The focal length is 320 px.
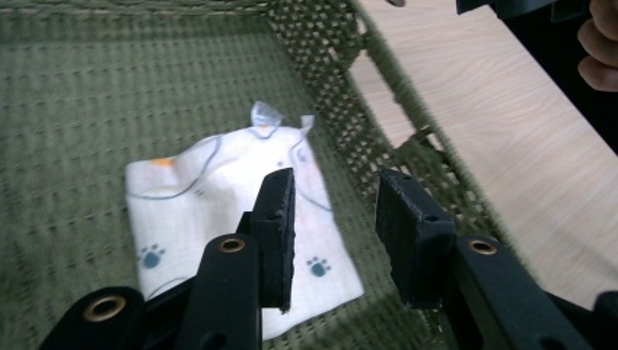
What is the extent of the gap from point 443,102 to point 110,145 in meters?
0.39

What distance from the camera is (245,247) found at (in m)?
0.07

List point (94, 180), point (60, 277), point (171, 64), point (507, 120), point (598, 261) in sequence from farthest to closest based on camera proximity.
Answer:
point (507, 120)
point (598, 261)
point (171, 64)
point (94, 180)
point (60, 277)

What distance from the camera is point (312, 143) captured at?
12.20 inches

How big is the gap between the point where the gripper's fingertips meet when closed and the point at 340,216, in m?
0.17

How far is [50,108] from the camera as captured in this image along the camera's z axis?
23.9 cm

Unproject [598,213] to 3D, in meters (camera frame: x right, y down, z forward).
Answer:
(0.404, 0.054, 0.439)

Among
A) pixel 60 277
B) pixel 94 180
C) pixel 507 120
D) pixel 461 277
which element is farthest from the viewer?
pixel 507 120

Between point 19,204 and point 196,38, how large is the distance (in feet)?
0.68

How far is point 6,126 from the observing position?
0.22 m

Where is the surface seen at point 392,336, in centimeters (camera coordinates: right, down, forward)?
(6.7, 13.0, 25.4)

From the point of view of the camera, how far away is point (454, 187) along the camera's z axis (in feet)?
0.68

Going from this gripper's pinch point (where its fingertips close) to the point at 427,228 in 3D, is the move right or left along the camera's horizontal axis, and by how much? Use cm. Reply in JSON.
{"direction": "right", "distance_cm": 1.8}

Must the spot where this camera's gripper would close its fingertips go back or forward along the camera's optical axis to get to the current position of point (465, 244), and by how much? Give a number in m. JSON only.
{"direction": "back", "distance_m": 0.043}

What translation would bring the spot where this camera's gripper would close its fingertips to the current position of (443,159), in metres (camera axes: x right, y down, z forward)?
(0.080, -0.018, 0.096)

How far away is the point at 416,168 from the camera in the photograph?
23.0cm

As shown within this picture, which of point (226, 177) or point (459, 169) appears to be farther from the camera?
point (226, 177)

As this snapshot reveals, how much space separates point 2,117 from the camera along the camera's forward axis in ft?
0.73

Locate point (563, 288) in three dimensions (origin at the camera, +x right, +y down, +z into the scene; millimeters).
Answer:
(286, 127, 353)

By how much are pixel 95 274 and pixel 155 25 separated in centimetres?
23.6

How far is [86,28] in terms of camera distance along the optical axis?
279 millimetres

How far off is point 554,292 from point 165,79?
459mm

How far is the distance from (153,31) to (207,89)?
8.0 centimetres

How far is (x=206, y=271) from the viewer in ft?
0.20

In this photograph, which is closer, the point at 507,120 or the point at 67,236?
the point at 67,236

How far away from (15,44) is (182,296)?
1.009ft

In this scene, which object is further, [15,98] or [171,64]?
[171,64]
